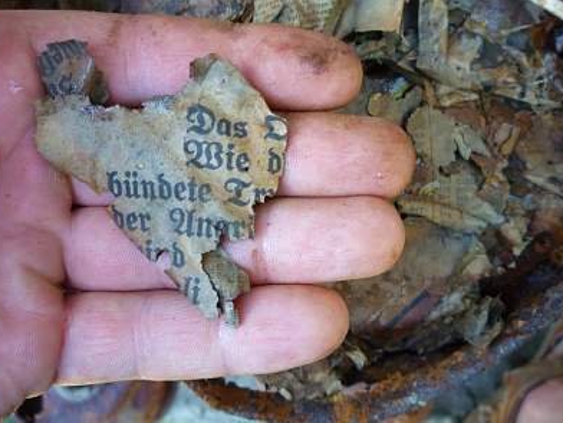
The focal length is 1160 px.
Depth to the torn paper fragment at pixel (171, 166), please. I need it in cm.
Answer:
26.3 cm.
